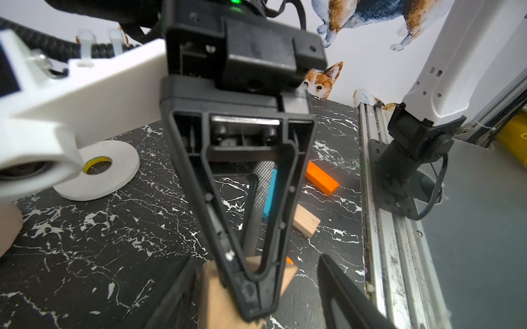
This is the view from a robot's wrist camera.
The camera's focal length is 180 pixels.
Operator: How much reach is still needed along the approach axis to get level with the wooden block at (306,222)?
Robot: 0.151 m
Operator: how much to nudge the hand left or right for the white tape roll
Robot: Left 0.261 m
Operator: Distance the end effector must still advance to come level with the white tape roll?
Robot: 0.171 m
Operator: does the tool need to go right to center on the wooden block at (306,222)
Yes or no?
Robot: Yes
